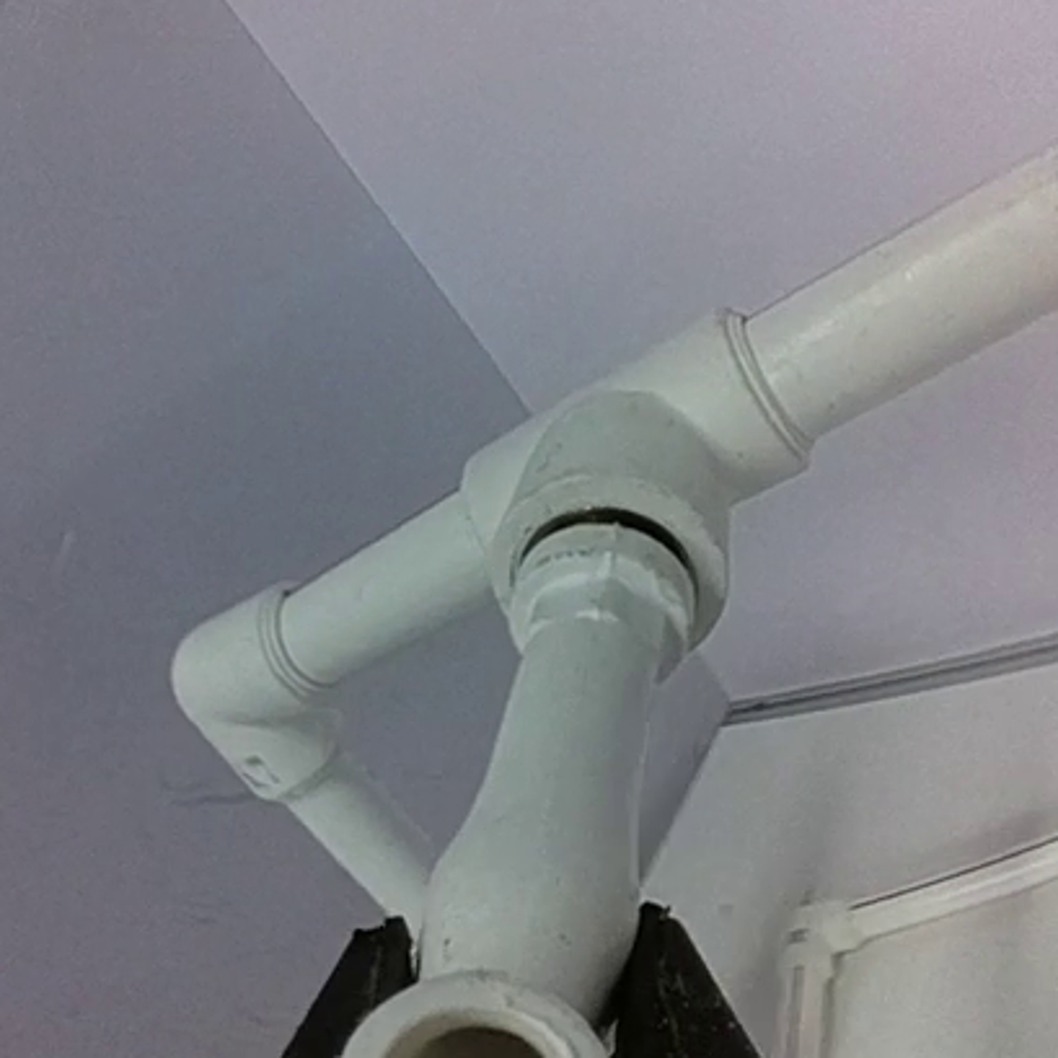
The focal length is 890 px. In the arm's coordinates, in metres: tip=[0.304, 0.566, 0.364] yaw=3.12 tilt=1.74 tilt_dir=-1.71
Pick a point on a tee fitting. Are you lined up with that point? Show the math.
Tee fitting: pixel (606, 448)
Spot straight below the gripper: below the image
Gap right in the image ≈ 0.040 m
Gap up in the image ≈ 0.059 m
Image right, in the arm's axes = (cos(yaw), sin(yaw)) = (cos(3.12), sin(3.12)) = (-1.000, 0.022)
Image up, in the arm's axes = (-sin(yaw), cos(yaw)) = (-0.022, -1.000)
Move = gap right × image right + gap up × image up = 0.040 × (-1.000, 0.022) + 0.059 × (-0.022, -1.000) = (-0.041, -0.058) m
Goal = tip + move = (0.304, 0.566) + (-0.041, -0.058) = (0.263, 0.508) m
Distance to move = √((-0.041)² + (-0.058)²) = 0.071 m
Lined up (within 0.02 m)? 0.071 ≥ 0.02, so no
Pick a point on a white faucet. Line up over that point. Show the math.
White faucet: pixel (565, 777)
Spot straight below the gripper: below the image
Gap right in the image ≈ 0.017 m
Gap up in the image ≈ 0.005 m
Image right, in the arm's axes = (cos(yaw), sin(yaw)) = (cos(3.12), sin(3.12)) = (-1.000, 0.022)
Image up, in the arm's axes = (-sin(yaw), cos(yaw)) = (-0.022, -1.000)
Move = gap right × image right + gap up × image up = 0.017 × (-1.000, 0.022) + 0.005 × (-0.022, -1.000) = (-0.017, -0.005) m
Goal = tip + move = (0.304, 0.566) + (-0.017, -0.005) = (0.287, 0.561) m
Distance to move = √((-0.017)² + (-0.005)²) = 0.018 m
Lined up to begin with (within 0.02 m)? 0.018 < 0.02, so yes
